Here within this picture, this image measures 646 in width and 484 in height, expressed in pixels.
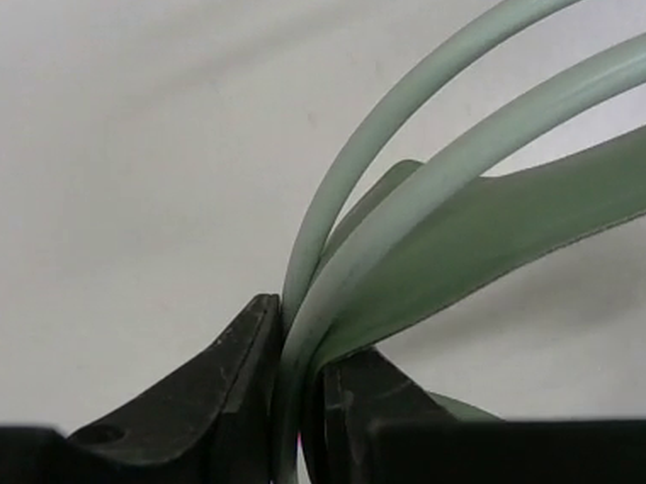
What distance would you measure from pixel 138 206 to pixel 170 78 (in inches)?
3.14

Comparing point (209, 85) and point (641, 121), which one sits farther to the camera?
point (209, 85)

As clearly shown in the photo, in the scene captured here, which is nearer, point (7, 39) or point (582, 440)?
point (582, 440)

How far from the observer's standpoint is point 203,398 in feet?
0.294

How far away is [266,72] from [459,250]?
1.004ft

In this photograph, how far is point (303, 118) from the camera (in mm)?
388

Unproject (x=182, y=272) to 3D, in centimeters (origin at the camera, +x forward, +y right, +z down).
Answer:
(39.5, -8.3, 1.8)

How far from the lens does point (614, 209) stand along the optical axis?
0.339ft

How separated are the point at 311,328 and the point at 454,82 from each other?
0.288 m

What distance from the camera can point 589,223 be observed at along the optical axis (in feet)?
0.342

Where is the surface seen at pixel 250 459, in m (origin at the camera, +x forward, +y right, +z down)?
(0.095, -0.010, 0.031)

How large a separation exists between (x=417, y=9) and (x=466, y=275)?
1.004 ft

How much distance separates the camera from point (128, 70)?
410 mm

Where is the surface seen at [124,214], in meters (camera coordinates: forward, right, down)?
(0.404, -0.119, -0.016)

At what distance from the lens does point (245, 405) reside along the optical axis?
8.9 cm

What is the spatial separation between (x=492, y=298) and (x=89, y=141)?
0.259 metres

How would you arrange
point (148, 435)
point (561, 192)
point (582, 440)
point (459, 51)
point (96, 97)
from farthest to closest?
point (96, 97) > point (459, 51) > point (561, 192) > point (148, 435) > point (582, 440)

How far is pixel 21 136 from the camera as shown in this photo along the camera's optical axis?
0.420m

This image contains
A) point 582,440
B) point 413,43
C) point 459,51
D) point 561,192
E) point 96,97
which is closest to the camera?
point 582,440

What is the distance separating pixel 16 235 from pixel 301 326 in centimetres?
35.5

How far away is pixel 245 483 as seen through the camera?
0.089 m

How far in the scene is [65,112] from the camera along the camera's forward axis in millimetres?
416

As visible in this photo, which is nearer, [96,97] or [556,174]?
[556,174]
